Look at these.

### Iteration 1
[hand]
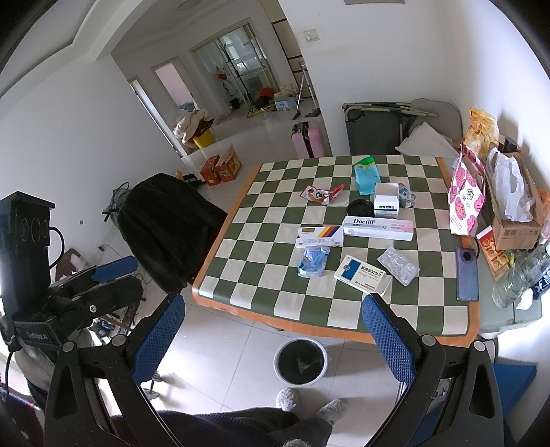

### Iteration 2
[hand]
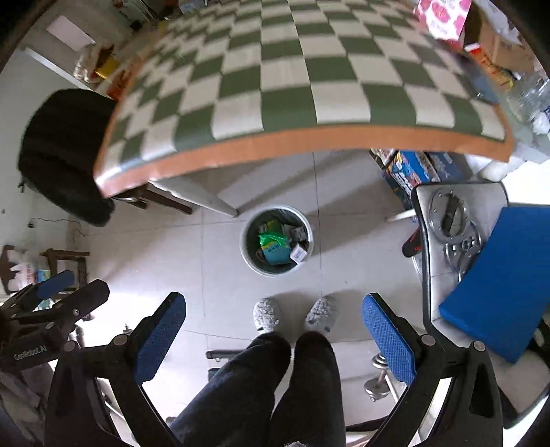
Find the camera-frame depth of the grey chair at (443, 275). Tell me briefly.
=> Maybe 42.0 centimetres.
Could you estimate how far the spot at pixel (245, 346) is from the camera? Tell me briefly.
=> The depth is 93.0 centimetres.
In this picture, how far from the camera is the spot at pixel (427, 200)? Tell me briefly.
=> The camera is 45.2 centimetres from the spot at pixel (427, 200).
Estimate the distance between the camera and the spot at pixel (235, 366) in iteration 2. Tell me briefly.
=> It's roughly 49.0 centimetres from the lens.
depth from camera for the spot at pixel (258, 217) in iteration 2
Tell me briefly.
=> Somewhere near 75.1 centimetres.
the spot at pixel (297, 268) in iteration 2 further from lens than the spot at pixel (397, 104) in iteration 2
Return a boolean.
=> True
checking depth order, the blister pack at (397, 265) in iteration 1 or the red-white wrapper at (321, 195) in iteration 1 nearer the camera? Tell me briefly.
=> the blister pack
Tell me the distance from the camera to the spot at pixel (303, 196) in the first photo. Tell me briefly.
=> I'd estimate 79.4 centimetres.
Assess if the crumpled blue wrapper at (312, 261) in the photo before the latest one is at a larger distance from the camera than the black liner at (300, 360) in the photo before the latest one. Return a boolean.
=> False
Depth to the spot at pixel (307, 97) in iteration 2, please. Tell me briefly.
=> About 24.5 centimetres from the camera.
